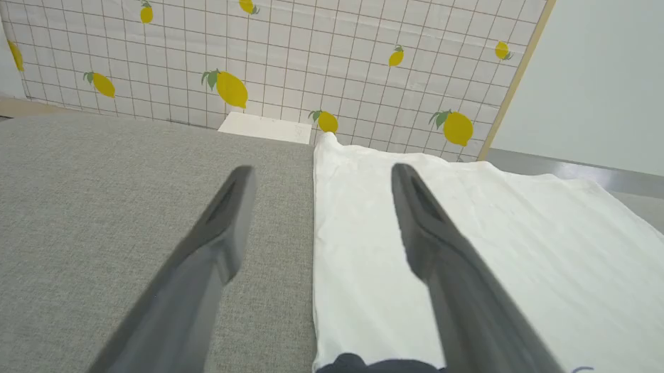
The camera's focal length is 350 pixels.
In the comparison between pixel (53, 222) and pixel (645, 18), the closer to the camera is pixel (53, 222).
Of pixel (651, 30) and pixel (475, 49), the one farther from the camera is pixel (651, 30).
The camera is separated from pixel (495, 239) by 317 millimetres.
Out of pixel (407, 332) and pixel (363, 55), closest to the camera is pixel (407, 332).
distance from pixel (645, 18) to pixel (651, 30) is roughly 43 millimetres
